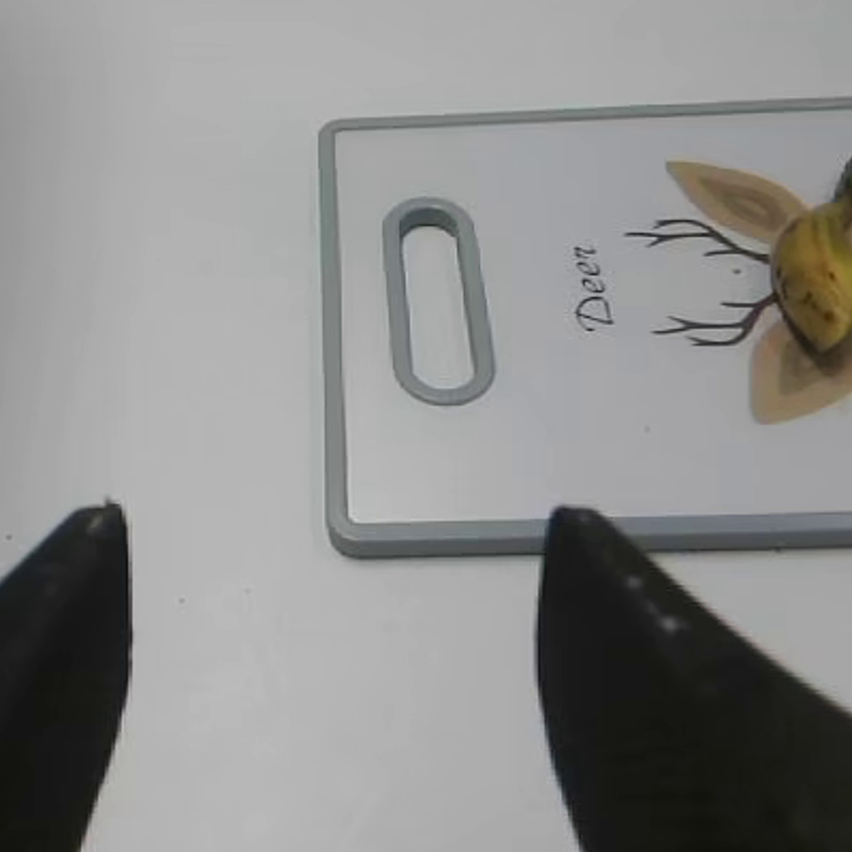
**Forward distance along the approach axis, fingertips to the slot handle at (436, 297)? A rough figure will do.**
32 centimetres.

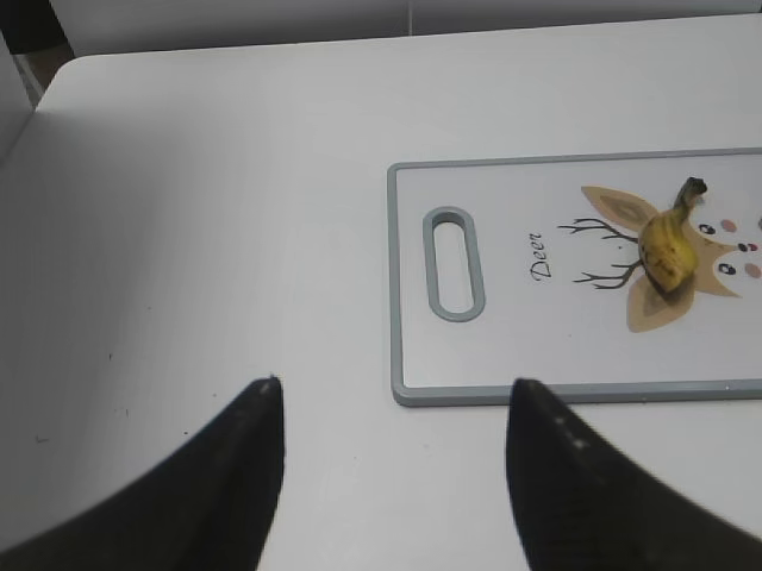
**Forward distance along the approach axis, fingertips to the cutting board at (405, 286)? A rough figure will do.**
30 centimetres.

